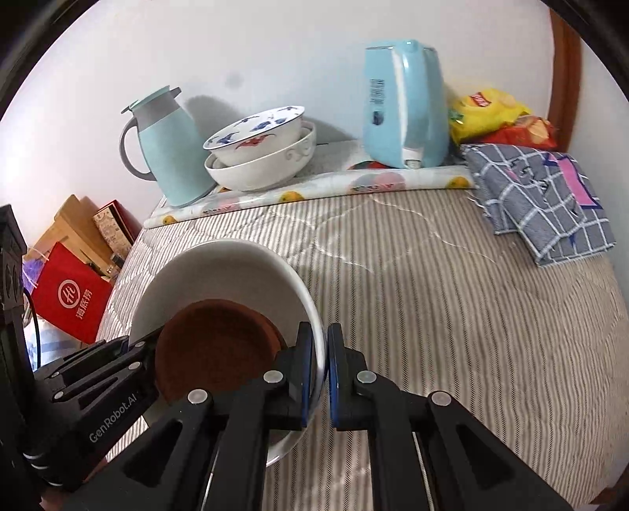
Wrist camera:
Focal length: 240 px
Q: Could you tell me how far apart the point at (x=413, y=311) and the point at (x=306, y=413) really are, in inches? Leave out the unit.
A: 7.4
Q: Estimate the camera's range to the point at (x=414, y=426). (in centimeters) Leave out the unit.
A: 6.1
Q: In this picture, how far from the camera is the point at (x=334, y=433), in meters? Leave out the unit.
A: 0.173
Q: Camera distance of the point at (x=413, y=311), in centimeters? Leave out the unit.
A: 22.5
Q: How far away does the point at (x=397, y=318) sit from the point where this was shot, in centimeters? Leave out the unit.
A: 22.4
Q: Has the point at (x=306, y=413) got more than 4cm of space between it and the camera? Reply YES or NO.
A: YES
